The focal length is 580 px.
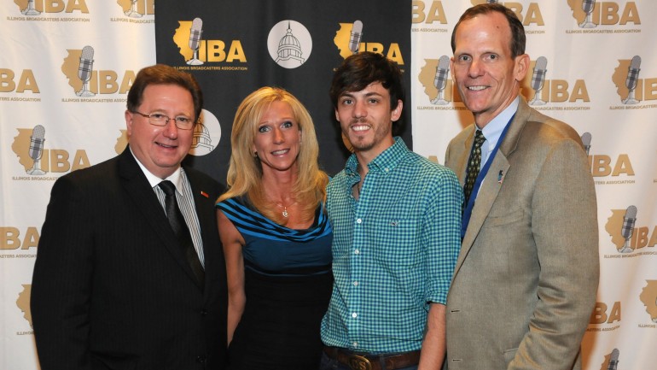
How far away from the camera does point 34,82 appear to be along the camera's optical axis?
3.66 m

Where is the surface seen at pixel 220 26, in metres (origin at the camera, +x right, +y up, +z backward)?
(-0.68, 1.00, -3.69)

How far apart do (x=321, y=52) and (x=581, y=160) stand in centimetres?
214

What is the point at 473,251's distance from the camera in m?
2.17

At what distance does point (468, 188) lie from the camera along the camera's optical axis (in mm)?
2373

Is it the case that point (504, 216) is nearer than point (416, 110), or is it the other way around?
point (504, 216)

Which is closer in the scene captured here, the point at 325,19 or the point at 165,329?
the point at 165,329

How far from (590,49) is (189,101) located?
2.85 metres

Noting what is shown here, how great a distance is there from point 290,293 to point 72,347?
102 centimetres

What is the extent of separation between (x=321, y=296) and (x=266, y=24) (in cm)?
182

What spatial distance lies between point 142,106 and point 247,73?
1.34 m

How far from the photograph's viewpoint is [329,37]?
3766mm

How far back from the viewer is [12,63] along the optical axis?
3.63 metres

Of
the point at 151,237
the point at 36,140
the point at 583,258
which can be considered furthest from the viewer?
the point at 36,140

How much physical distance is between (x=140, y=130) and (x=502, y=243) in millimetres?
1538

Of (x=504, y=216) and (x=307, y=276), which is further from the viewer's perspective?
(x=307, y=276)

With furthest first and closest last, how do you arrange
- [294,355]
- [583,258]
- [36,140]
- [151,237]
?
[36,140] → [294,355] → [151,237] → [583,258]

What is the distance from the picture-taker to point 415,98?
3906 mm

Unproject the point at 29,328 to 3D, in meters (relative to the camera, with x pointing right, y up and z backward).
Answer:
(-1.91, -0.91, -3.73)

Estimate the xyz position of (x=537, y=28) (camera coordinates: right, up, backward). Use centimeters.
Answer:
(142, 106, -397)

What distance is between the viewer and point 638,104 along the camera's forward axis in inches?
159

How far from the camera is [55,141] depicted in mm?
3695

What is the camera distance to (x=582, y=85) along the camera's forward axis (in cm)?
401
